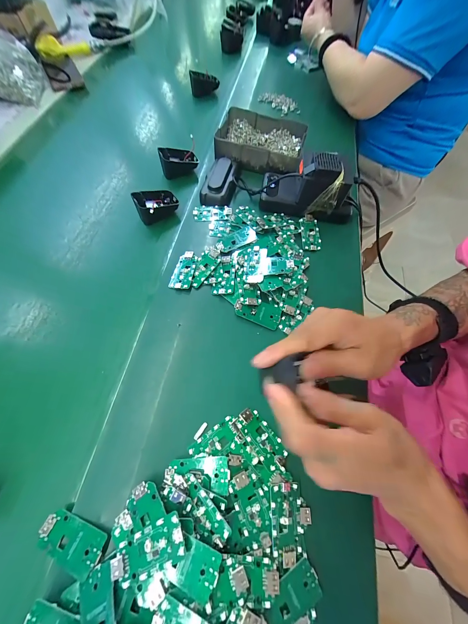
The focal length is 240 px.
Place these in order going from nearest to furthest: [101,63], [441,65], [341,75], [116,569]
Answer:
[116,569] → [441,65] → [341,75] → [101,63]

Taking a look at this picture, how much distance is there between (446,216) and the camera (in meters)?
1.532

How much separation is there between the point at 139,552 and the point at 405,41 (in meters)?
0.864

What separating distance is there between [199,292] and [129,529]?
0.261m

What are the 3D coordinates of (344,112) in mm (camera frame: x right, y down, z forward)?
(287, -518, 613)

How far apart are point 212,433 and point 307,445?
0.142 metres

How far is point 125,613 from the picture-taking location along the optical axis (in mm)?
191

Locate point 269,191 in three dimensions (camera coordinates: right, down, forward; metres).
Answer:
(0.061, -0.205, 0.403)

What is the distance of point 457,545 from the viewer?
16.9cm

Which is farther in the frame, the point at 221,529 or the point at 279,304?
the point at 279,304

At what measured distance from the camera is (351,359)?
0.667 feet

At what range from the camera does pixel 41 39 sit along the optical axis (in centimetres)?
63.9

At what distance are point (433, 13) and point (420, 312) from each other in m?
0.577

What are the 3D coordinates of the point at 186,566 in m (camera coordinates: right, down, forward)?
(-0.039, 0.210, 0.195)

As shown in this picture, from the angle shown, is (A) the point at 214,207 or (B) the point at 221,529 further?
(A) the point at 214,207

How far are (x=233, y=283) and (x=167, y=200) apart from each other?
21.3 centimetres

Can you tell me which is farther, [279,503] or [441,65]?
[441,65]

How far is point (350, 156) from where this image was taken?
2.146 ft

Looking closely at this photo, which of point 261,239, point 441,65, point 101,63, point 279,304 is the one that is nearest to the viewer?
point 279,304

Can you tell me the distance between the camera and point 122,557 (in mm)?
199

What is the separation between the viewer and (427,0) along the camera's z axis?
0.420 metres

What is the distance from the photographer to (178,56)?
0.745 metres

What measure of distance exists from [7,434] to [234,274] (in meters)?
1.021
